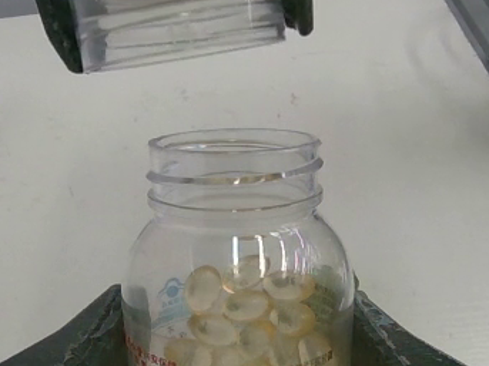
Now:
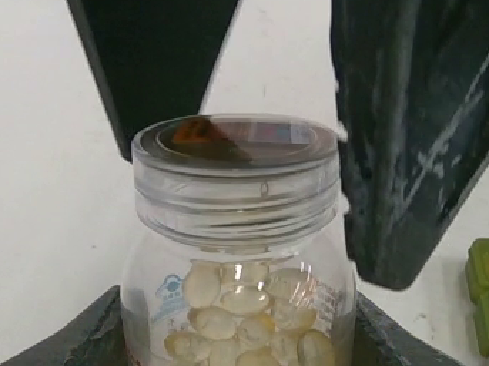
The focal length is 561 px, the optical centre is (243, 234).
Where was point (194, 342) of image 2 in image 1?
moved
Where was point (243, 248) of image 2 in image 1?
moved
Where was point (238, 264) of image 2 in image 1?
moved
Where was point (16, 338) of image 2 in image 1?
out of view
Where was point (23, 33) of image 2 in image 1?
out of view
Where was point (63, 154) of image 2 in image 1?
out of view
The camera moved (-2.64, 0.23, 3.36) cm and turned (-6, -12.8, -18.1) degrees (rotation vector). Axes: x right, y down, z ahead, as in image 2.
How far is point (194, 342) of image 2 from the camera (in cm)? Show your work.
Same point in image 1: it moved, so can't triangulate
Depth ≈ 10.2 cm
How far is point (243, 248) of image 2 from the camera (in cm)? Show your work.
Same point in image 1: it moved, so can't triangulate
Depth ≈ 9.6 cm
